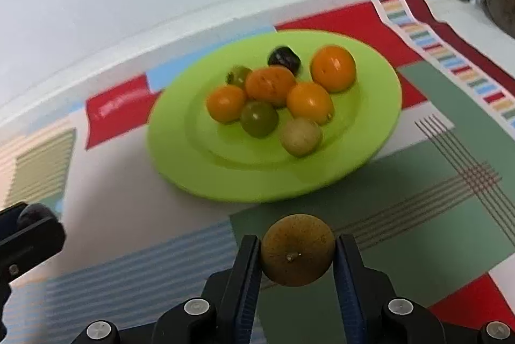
| the brown kiwi seen at (297, 254) aperture needed | 1.0 inches |
| the green plate seen at (213, 160) to the brown kiwi seen at (297, 254) dist | 6.3 inches |
| estimated 3D distance, the small orange seen at (333, 65) to the dark fruit seen at (285, 57) | 2.1 inches |
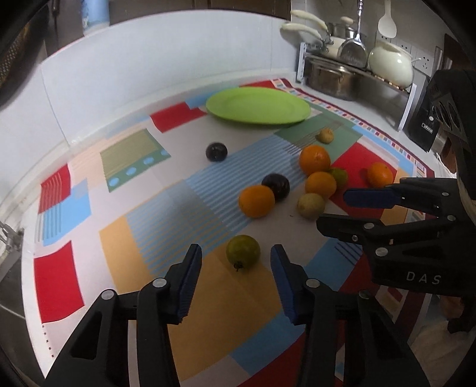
| the green fruit seen at (243, 251) aperture needed | 1.1 inches |
| the green fruit seen at (243, 251) to the steel pot seen at (331, 78) dist | 23.1 inches |
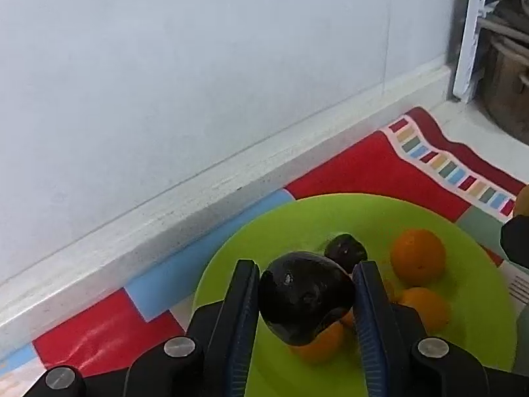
| the dark fruit seen at (304, 291) aperture needed | 1.1 inches |
